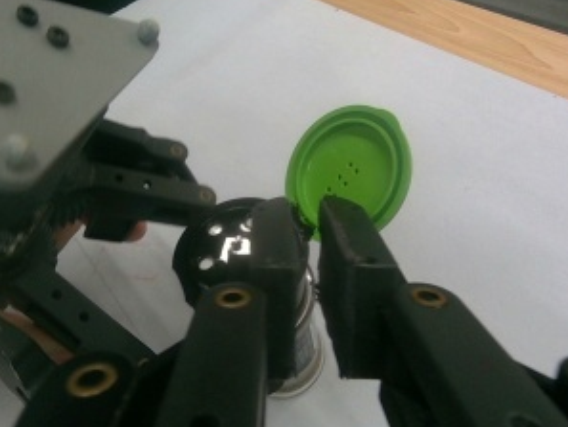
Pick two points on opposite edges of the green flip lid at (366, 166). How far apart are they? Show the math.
Real span ≈ 3.6 cm
Opposite edges: (287, 174), (411, 163)
Apparent span = √((411 - 287)² + (174 - 163)²) = 124 px
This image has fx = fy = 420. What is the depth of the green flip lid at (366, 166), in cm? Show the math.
Distance = focal length · real span / apparent span = 420 · 3.6 / 124 = 12.2 cm
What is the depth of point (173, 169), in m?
0.17
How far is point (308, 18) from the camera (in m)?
0.37
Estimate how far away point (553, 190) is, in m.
0.23
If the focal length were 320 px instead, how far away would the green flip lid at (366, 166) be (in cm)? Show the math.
Distance = focal length · real span / apparent span = 320 · 3.6 / 124 = 9.3 cm
